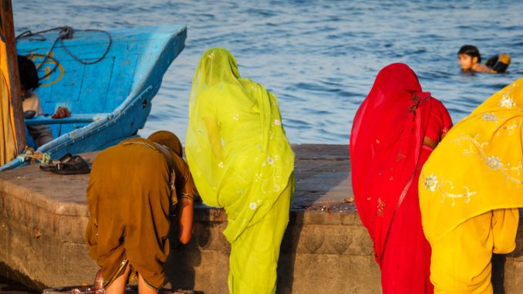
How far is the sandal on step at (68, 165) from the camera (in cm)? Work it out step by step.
Endpoints: (39, 165), (90, 165)
Physical size: about 39.5 cm
Size in the image = 90 - 39 = 51 px
Focal length: about 1980 px
Depth = focal length * physical size / size in the image = 1980 * 39.5 / 51 = 1533.5 cm
